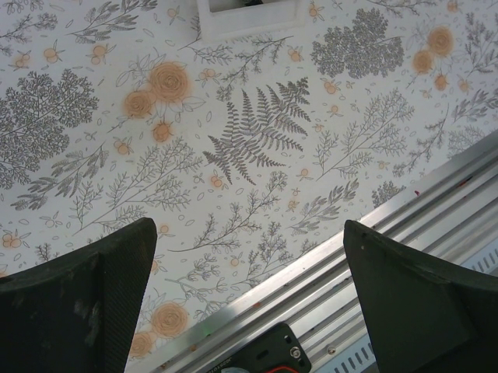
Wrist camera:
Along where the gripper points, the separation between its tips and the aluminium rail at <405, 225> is one hundred forty-four millimetres.
